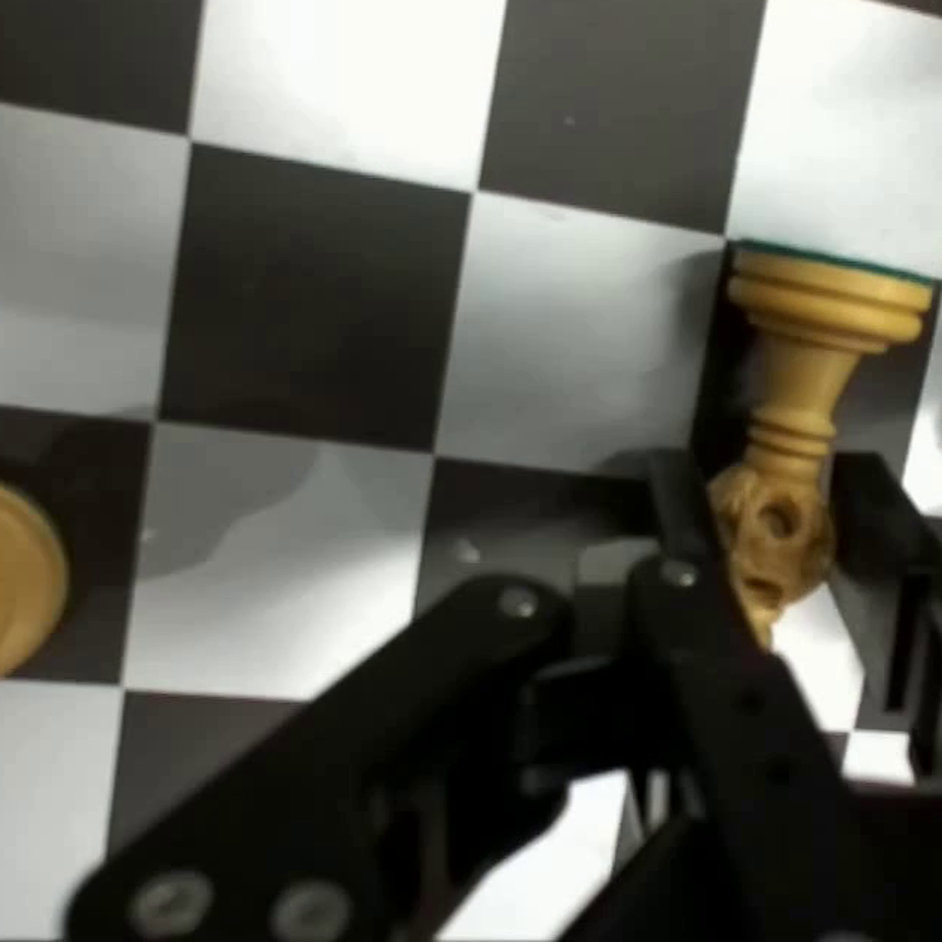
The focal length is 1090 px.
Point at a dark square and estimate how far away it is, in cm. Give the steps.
Position in the image: (630, 30)
Edges: (499, 53), (746, 99)
Size in the image = √((746 − 499)² + (99 − 53)²) = 251 px
True size ≈ 3.8 cm
Distance = focal length × true size ÷ size in the image = 1090 × 3.8 ÷ 251 = 16.5 cm
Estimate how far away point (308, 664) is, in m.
0.164
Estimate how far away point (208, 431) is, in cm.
15.5
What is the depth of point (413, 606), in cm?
16.7
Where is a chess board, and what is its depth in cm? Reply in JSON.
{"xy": [260, 167], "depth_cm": 15.1}
